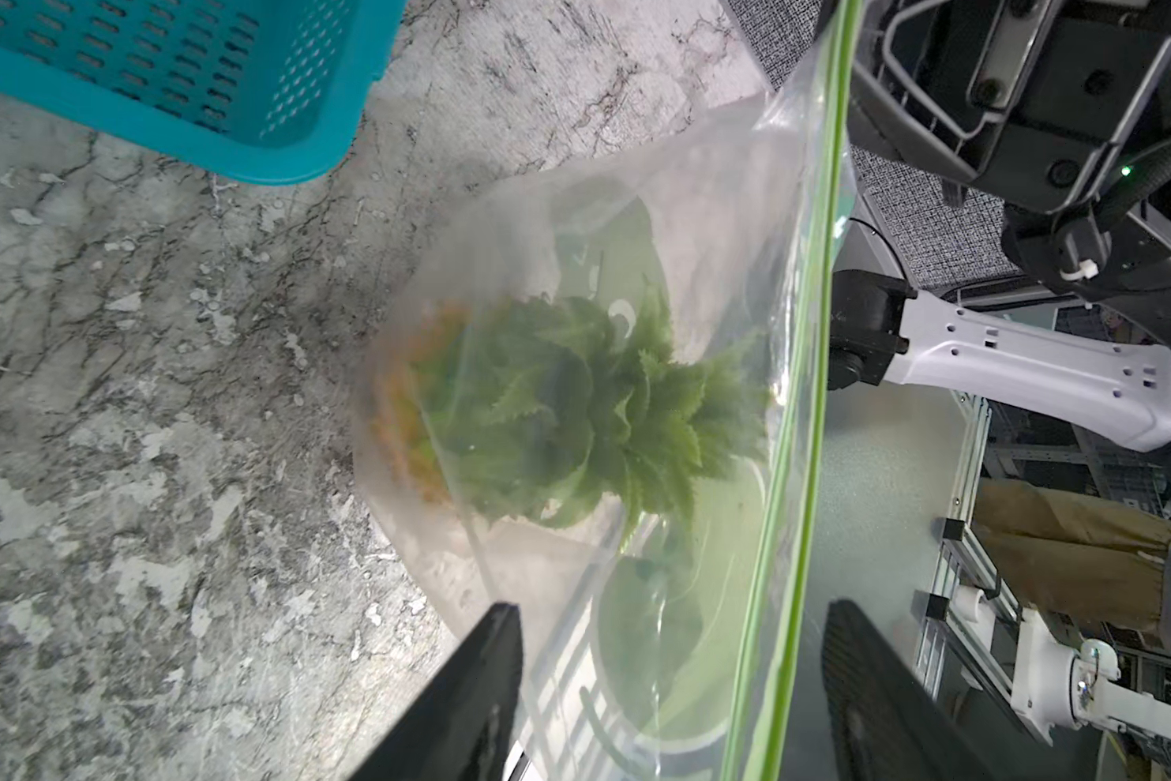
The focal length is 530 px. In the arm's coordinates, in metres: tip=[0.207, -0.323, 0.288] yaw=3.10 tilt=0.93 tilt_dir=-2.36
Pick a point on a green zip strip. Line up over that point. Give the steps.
Green zip strip: pixel (835, 84)
Going straight down, the gripper lands at: (339, 487)
Gap right in the picture ≈ 0.028 m
Gap up in the picture ≈ 0.099 m
Picture right, in the arm's axes = (cos(yaw), sin(yaw)) = (cos(3.10), sin(3.10)) = (-0.999, 0.042)
Picture up, in the arm's axes = (-sin(yaw), cos(yaw)) = (-0.042, -0.999)
Move = gap right · picture right + gap up · picture up = 0.028 · (-0.999, 0.042) + 0.099 · (-0.042, -0.999) = (-0.032, -0.098) m
Target = tip + move = (0.207, -0.323) + (-0.032, -0.098) = (0.175, -0.421) m
Distance to move = √((-0.032)² + (-0.098)²) = 0.103 m
Lined up before moving (within 0.02 m)? 0.103 ≥ 0.02, so no
